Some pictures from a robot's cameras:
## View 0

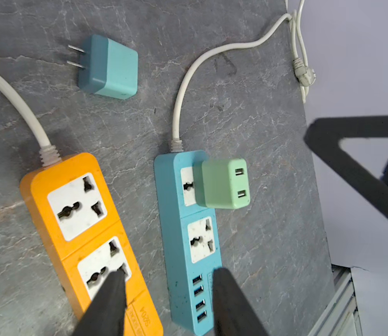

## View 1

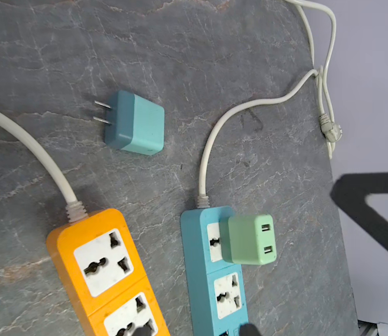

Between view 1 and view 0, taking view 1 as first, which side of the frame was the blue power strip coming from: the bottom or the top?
The bottom

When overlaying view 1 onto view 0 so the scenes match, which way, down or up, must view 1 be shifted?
Up

